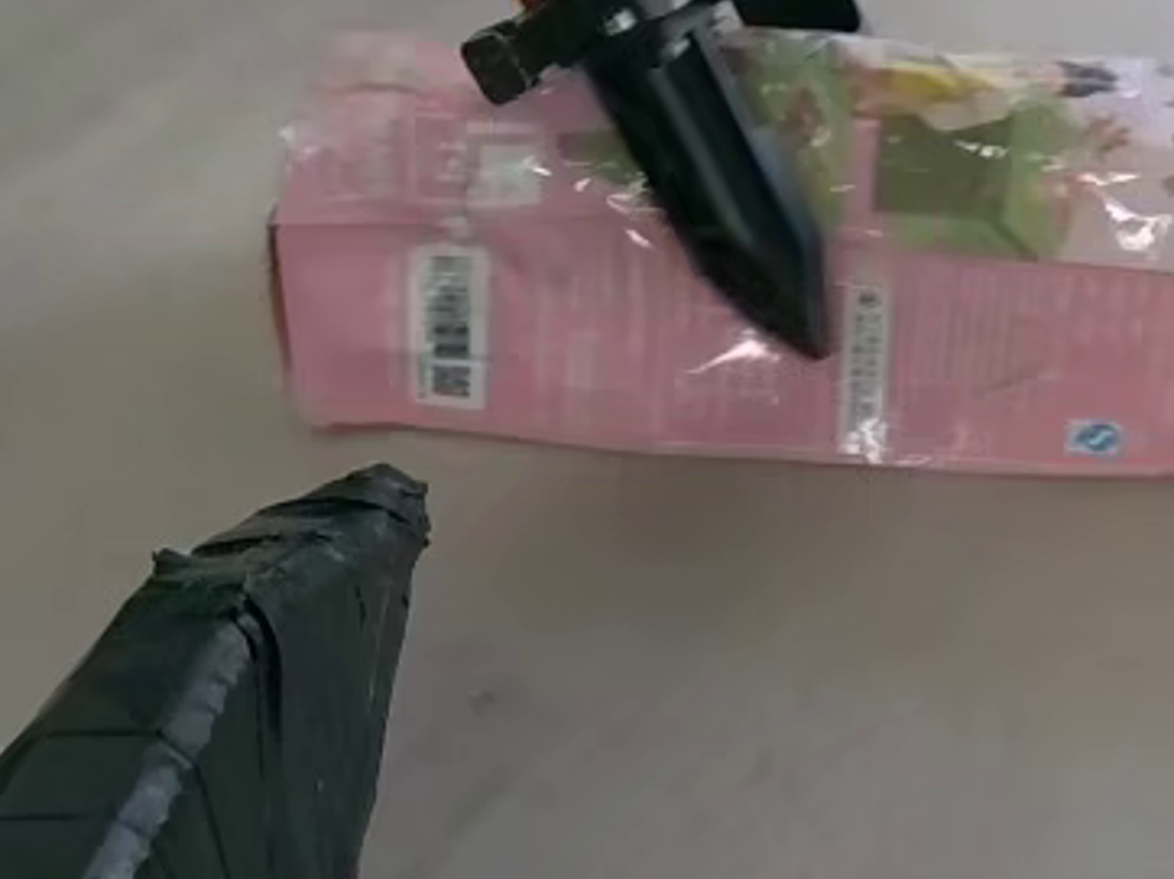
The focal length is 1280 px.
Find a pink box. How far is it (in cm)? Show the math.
Position in the image: (1110, 267)
Edge pixels: (986, 468), (1011, 60)
Size in the image = √((1011 - 986)² + (468 - 60)²) = 409 px
Actual size ≈ 7.4 cm
Depth = focal length × actual size / size in the image = 1280 × 7.4 / 409 = 23.2 cm
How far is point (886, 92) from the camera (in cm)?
21.7
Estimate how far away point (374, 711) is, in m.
0.091
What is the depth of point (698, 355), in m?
0.229
